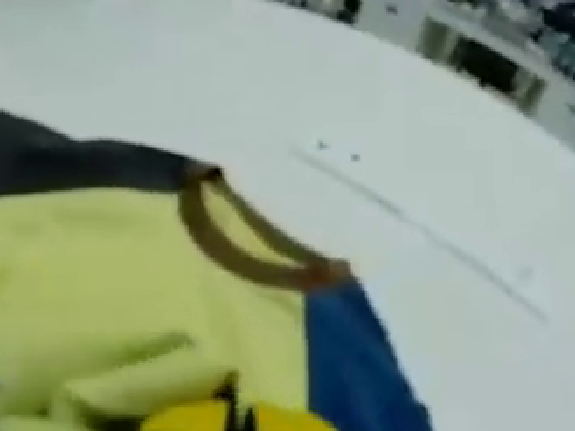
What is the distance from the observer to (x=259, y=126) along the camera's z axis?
0.371m

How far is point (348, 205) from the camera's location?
30.5 centimetres

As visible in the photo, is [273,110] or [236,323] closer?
[236,323]

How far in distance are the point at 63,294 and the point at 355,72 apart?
540mm

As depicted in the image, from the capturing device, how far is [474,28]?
6.050 ft

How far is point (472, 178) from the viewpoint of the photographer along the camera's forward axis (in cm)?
39.5

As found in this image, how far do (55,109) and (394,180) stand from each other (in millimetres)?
367

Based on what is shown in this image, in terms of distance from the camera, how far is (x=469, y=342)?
227mm

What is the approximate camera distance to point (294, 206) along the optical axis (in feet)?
0.945

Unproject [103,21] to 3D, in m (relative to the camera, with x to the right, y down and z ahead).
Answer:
(-0.357, -0.405, 0.604)

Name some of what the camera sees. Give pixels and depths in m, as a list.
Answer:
- blue template [366,389]: 0.183 m
- brown collar [243,236]: 0.243 m

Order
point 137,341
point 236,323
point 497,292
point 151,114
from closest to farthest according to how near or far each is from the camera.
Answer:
point 137,341
point 236,323
point 497,292
point 151,114

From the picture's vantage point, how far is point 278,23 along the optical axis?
738 millimetres

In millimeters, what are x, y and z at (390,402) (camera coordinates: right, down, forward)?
(61, 102, 180)

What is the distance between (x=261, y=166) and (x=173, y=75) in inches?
8.47

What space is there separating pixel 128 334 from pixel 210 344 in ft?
0.144

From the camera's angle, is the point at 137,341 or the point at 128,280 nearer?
the point at 137,341

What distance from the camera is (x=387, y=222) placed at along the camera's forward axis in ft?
0.986
